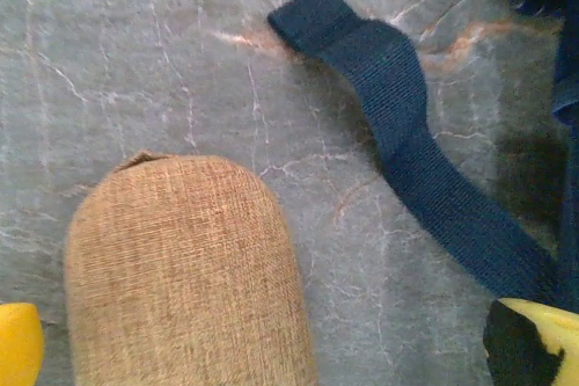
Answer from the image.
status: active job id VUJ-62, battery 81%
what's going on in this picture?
a tan woven-fabric item with a rounded end and a dark blue strap are lying on a grey, veined stone-look surface, with bits of yellow at the lower corners.
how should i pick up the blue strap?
pinch it near its free end and lift slowly, since it's floppy and may pull along whatever it's attached to.
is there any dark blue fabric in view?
yes, there's a dark blue strap on the right side.
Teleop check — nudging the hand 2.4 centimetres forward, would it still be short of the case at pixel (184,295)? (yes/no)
no
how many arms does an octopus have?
eight arms
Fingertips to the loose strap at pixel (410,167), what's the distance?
It measures 9.2 centimetres.
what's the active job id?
the active job id is VUJ-62.
